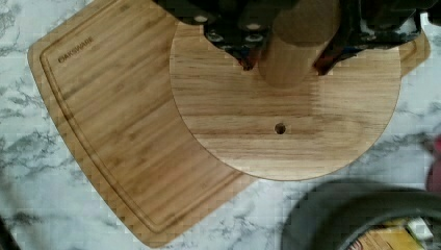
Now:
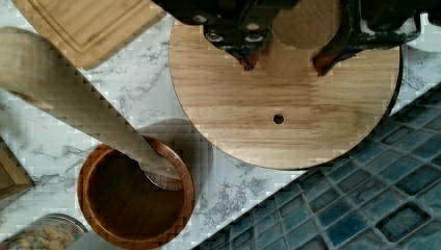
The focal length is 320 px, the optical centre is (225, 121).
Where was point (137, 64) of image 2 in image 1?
[210, 239]
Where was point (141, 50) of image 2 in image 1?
[215, 225]
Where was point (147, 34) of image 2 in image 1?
[220, 210]
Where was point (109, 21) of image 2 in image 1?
[187, 201]
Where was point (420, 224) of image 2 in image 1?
out of view
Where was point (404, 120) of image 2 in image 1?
out of view
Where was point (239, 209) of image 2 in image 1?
out of view
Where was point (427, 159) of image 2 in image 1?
out of view
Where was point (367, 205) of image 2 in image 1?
out of view
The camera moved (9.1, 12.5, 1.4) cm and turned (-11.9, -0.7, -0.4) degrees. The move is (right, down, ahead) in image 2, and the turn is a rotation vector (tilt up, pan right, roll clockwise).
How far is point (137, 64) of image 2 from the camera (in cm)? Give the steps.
Same point in image 1: (210, 239)
Lens distortion: small
Corrected for the turn = (210, 239) rotated by (11.9, 0.7, 0.4) degrees = (214, 168)
Shift in y = 168 - 64 = 104 px
Pixels from centre = 168 - 121 = 47 px
Depth = (focal length · move down - pixels from centre · move ahead) / shift = (320 · 12.5 - 47 · 1.4) / 104 = (4000 - 65.8) / 104 = 3934.2 / 104 = 37.8 cm
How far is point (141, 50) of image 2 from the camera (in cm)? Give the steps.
Same point in image 1: (215, 225)
Lens distortion: small
Corrected for the turn = (215, 225) rotated by (11.9, 0.7, 0.4) degrees = (219, 155)
Shift in y = 155 - 50 = 105 px
Pixels from centre = 155 - 121 = 34 px
Depth = (focal length · move down - pixels from centre · move ahead) / shift = (320 · 12.5 - 34 · 1.4) / 105 = (4000 - 47.6) / 105 = 3952.4 / 105 = 37.6 cm
